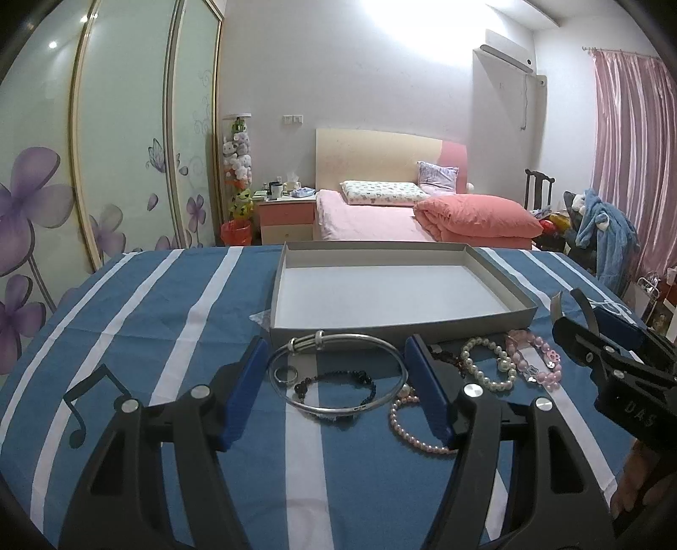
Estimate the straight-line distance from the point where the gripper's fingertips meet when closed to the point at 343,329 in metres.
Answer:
0.10

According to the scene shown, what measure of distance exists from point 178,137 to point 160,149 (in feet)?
0.68

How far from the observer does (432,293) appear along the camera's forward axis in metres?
0.35

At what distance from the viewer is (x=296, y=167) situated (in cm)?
212.5

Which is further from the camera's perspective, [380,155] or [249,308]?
[380,155]

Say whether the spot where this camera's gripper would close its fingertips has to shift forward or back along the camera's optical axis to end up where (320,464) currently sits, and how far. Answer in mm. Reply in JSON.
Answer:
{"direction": "forward", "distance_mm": 19}

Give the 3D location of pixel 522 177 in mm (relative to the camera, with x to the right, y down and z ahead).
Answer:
(2208, -1182, 2366)

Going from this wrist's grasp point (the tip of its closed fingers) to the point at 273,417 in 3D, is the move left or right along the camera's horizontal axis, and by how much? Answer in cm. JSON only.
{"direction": "left", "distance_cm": 5.1}

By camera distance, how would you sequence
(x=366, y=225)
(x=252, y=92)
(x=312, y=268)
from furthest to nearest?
(x=252, y=92) > (x=366, y=225) > (x=312, y=268)

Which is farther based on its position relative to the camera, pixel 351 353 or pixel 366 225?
pixel 366 225

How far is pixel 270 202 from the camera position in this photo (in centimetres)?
191.0

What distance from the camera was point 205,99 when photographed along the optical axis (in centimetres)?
149.1

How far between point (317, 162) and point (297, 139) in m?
0.28

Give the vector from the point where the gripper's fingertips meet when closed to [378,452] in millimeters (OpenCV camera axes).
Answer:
(30, 96, 27)

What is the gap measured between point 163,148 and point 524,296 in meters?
1.67

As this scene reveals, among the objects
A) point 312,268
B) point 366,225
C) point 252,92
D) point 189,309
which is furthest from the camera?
point 252,92

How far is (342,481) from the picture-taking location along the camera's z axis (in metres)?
0.14

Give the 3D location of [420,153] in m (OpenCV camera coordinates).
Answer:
(0.752, -1.121, 2.110)

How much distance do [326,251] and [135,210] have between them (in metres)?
1.10

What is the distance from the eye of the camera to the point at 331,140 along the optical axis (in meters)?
2.00

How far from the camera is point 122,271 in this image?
0.37 meters

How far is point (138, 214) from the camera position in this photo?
3.126ft

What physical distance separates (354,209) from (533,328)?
1596 millimetres

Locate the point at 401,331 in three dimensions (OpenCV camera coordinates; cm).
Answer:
(6.1, 5.3, 23.9)

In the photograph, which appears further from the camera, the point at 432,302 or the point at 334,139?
the point at 334,139

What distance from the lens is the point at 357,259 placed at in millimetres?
415

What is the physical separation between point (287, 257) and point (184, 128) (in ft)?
5.16
